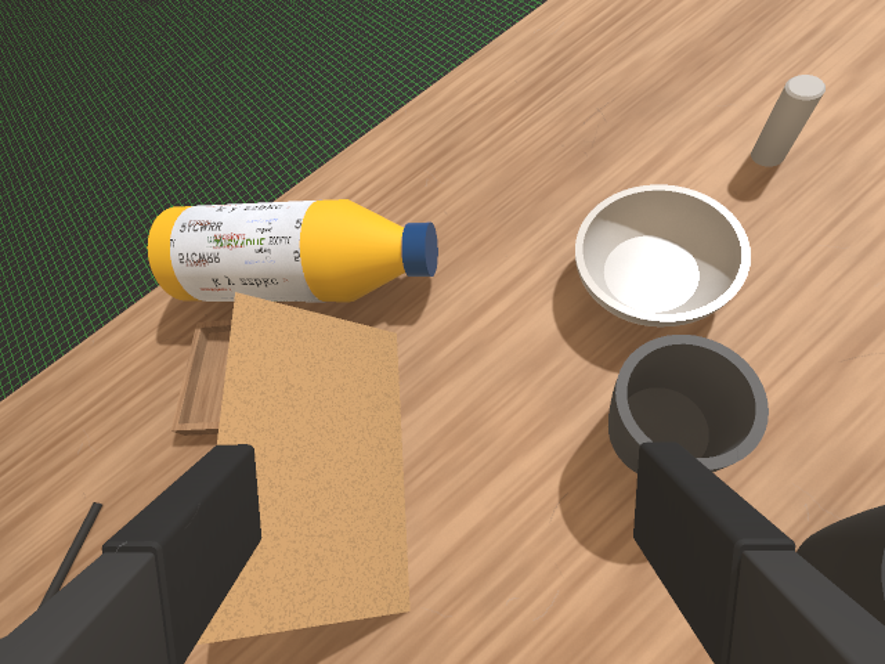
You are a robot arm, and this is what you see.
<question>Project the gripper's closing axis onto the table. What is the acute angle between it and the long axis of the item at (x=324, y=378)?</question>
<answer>85°.</answer>
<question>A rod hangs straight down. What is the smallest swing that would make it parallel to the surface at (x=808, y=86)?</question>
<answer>90°.</answer>
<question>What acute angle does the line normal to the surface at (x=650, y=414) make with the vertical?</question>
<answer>0°.</answer>
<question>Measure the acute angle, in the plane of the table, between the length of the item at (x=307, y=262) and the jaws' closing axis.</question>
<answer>7°.</answer>
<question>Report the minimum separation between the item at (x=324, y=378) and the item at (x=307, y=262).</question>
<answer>0.5 inches.</answer>
